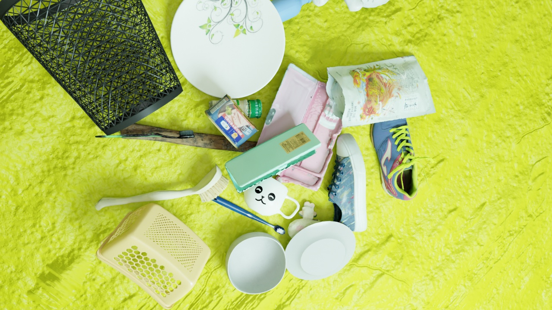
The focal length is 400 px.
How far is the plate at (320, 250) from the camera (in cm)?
90.4
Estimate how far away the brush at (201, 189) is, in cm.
81.6
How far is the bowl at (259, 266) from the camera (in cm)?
87.2
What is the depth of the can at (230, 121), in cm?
79.2
